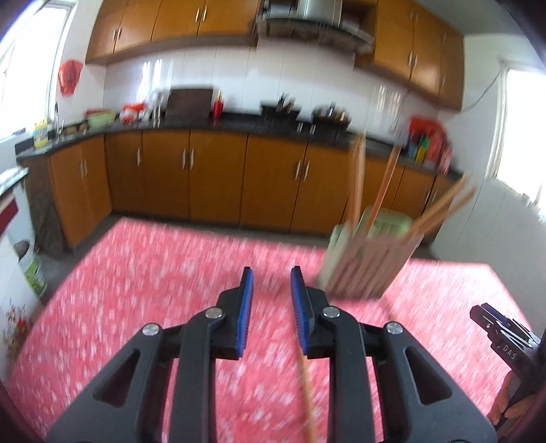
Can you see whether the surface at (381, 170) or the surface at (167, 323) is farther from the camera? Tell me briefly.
I'd go with the surface at (381, 170).
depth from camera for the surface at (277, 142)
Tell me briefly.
About 4.0 ft.
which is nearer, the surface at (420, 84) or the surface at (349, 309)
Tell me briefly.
I'd say the surface at (349, 309).
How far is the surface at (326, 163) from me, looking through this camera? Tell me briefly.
That's 4.3 ft.
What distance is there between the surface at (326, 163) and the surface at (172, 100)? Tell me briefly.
Close to 4.6 ft.
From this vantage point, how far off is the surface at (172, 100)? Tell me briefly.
Estimated at 4.8 ft.
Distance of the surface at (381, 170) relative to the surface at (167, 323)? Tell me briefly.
That's roughly 5.0 ft.
